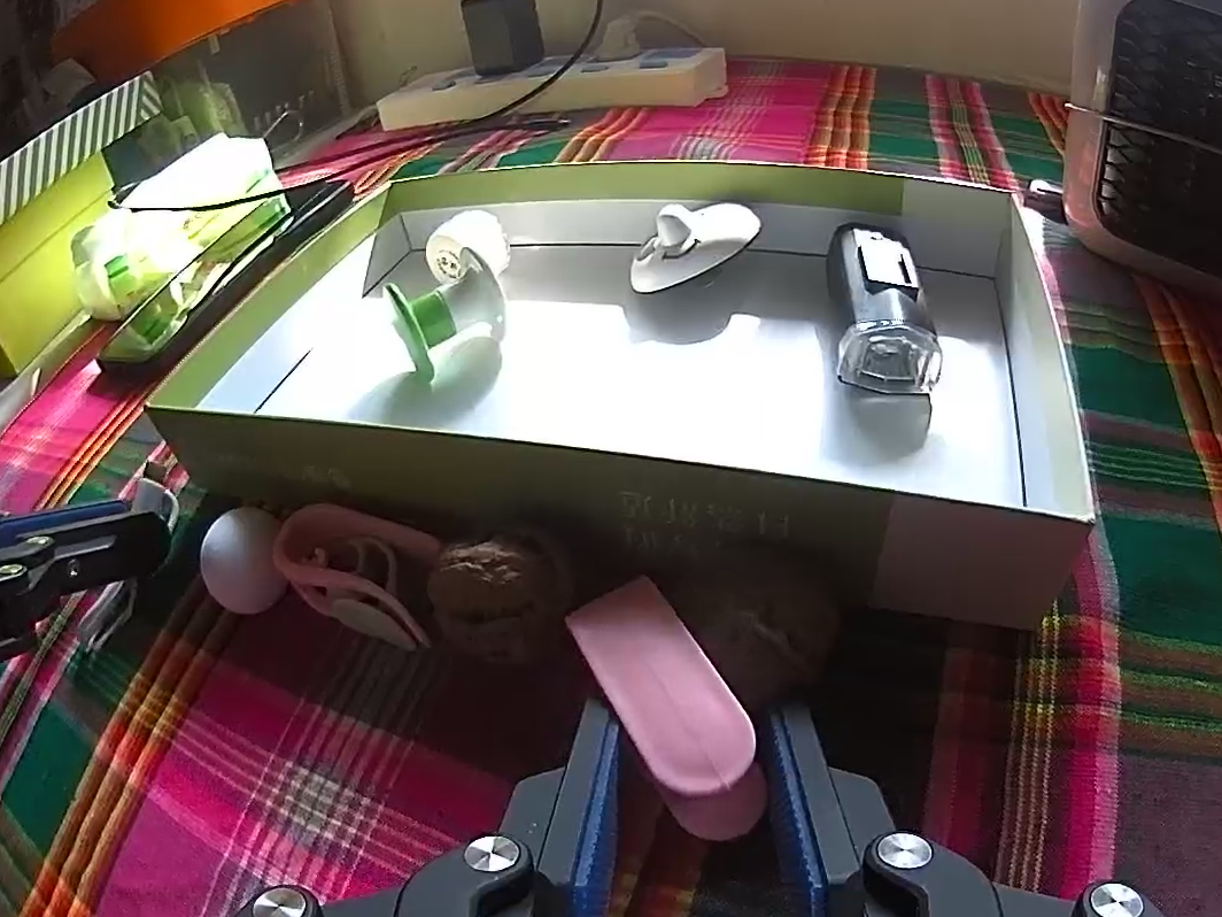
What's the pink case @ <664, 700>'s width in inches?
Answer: 0.7 inches.
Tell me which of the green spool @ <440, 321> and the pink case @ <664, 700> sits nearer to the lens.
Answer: The pink case.
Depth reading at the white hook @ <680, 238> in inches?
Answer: 8.2 inches.
